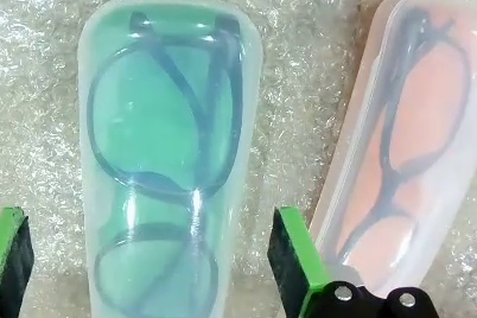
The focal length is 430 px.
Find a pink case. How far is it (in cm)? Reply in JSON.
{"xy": [417, 138], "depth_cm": 15.2}
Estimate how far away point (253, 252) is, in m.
0.192
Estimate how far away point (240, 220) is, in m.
0.185
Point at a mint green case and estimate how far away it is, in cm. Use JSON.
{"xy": [163, 172], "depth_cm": 14.8}
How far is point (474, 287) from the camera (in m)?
0.193
